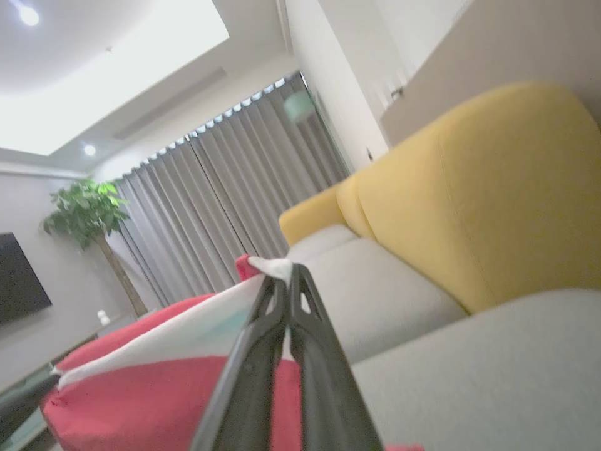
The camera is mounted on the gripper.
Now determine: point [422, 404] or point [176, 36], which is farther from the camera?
point [176, 36]
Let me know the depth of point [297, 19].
257 cm
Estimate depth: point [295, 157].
379 cm
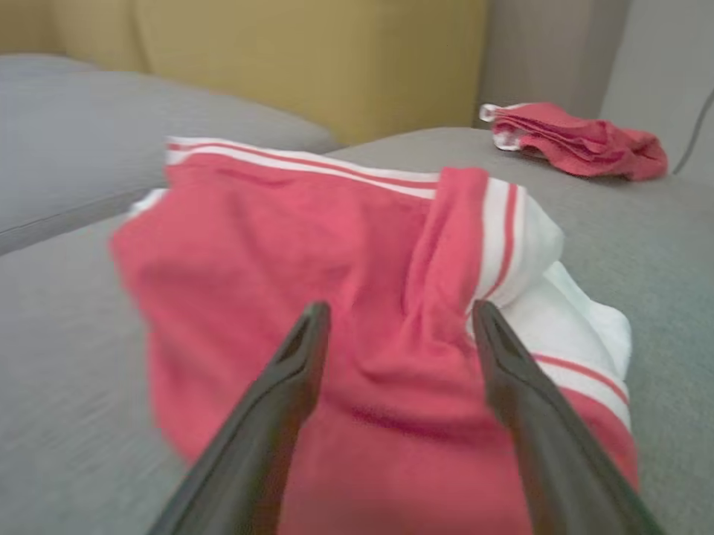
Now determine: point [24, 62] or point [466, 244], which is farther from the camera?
point [24, 62]
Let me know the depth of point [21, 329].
18 cm
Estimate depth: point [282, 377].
8 cm
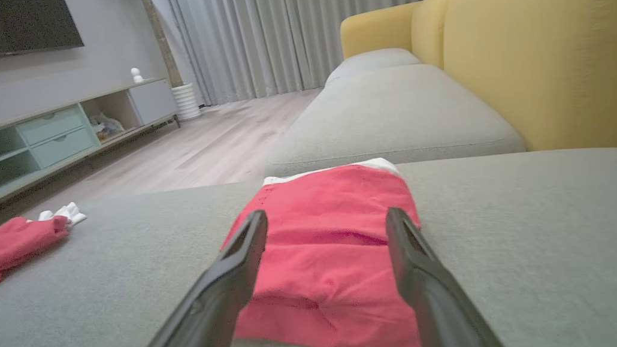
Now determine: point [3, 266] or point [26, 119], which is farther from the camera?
point [26, 119]
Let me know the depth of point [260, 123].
254 cm
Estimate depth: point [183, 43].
383 cm
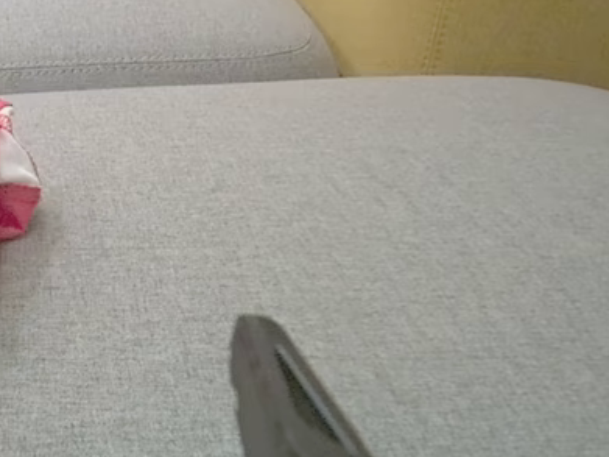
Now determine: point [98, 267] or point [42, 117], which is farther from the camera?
point [42, 117]
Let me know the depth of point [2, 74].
57 cm
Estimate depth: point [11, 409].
20 cm
